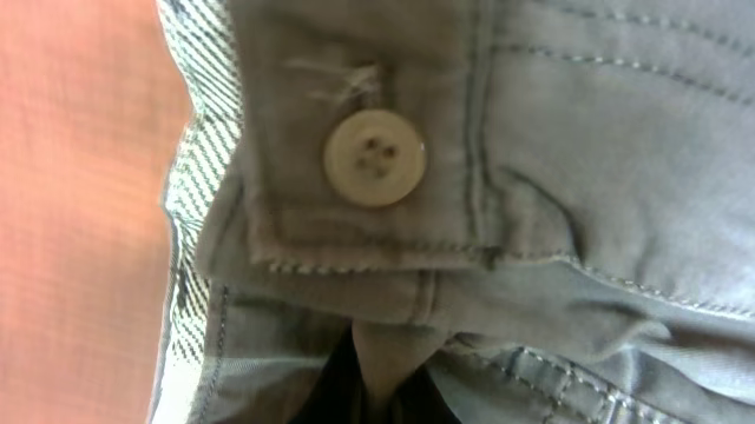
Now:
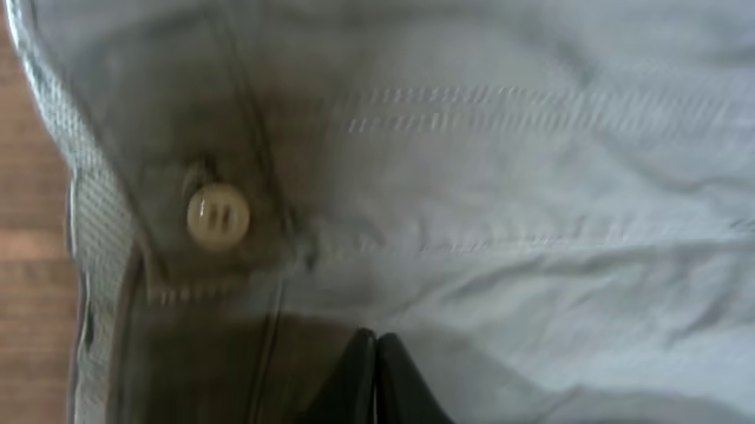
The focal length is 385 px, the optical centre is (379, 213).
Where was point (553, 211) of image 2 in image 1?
out of view
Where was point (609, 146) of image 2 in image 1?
out of view
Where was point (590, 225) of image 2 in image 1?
out of view
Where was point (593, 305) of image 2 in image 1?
out of view
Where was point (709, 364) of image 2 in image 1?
out of view
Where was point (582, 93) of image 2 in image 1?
out of view
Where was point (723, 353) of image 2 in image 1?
out of view
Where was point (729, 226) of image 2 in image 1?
out of view
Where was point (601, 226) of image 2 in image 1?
out of view
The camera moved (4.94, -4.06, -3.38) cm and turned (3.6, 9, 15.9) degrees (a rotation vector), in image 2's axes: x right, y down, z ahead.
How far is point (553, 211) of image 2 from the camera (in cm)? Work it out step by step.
In image 1: out of view, so can't triangulate
Depth ≈ 12.1 cm
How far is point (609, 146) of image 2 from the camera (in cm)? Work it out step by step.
In image 1: out of view, so can't triangulate
Depth ≈ 11.8 cm
